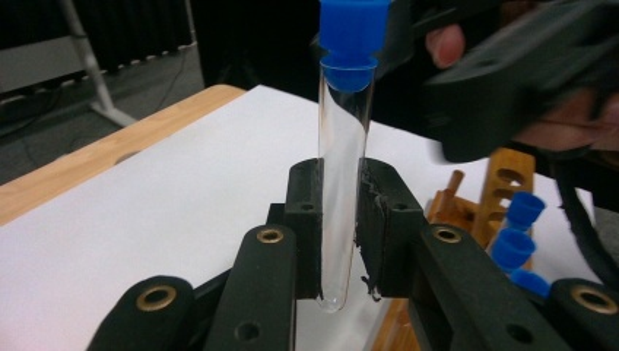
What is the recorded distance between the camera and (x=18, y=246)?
283mm

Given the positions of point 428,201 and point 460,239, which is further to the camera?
point 428,201

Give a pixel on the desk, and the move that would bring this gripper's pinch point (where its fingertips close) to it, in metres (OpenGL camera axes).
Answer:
(181,182), offset (-0.155, 0.001, -0.246)

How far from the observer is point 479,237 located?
0.706ft

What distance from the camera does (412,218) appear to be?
0.246ft

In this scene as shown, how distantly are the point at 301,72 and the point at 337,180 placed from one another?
3.752 feet

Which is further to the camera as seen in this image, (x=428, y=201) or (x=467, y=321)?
(x=428, y=201)

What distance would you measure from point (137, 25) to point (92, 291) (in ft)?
7.52

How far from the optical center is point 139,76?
2.03 m

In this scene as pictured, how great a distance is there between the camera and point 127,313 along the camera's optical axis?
2.19 inches

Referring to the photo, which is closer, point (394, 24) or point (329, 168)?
point (329, 168)

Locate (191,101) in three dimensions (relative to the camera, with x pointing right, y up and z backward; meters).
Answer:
(-0.205, 0.129, -0.549)

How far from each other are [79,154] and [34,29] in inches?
67.28

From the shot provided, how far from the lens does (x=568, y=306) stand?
55mm

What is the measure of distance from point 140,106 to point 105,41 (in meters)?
0.56

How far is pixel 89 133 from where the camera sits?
1.53 meters

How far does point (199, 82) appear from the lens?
2.01 m

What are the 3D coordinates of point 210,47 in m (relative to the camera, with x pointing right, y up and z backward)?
(-0.432, 0.561, -1.378)
